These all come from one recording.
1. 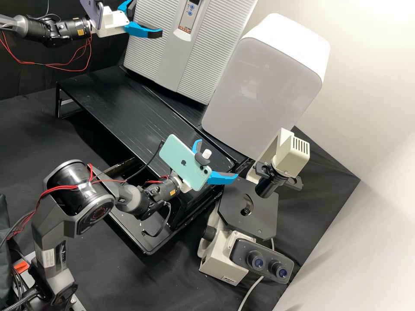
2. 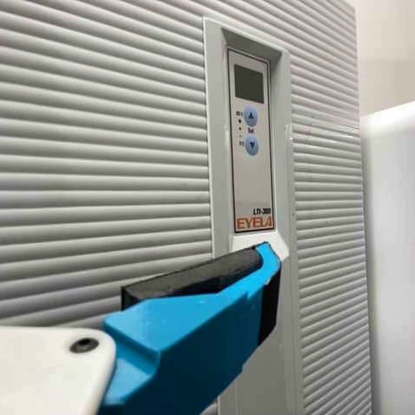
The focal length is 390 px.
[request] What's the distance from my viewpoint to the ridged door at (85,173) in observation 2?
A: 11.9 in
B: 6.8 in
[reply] B
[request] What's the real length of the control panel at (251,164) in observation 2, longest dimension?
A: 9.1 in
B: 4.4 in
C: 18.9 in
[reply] B
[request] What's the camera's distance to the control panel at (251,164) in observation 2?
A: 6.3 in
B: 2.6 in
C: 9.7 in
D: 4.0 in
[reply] C
